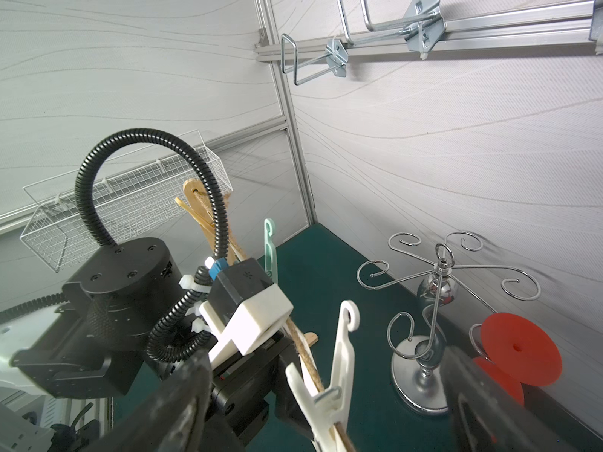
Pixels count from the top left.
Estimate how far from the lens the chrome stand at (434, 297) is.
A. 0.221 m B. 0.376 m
B

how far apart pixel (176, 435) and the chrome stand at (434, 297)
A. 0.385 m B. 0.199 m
A

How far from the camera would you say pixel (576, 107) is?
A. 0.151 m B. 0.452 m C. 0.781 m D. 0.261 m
D

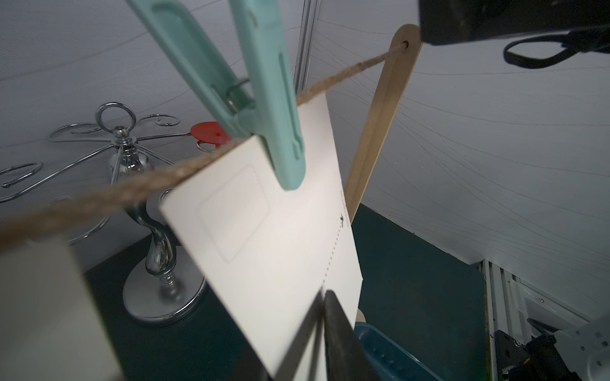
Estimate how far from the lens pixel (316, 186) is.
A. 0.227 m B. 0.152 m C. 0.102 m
C

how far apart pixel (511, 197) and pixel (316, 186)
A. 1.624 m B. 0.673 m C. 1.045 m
B

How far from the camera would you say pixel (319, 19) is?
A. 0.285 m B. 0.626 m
B

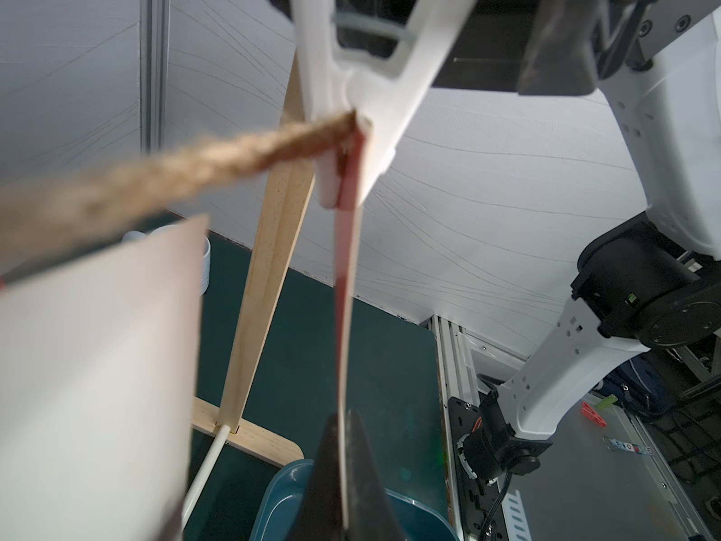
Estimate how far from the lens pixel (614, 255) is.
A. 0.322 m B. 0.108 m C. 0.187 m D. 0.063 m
A

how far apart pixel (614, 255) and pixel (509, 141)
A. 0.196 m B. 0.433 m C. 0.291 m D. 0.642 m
C

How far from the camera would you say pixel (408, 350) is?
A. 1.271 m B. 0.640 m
B

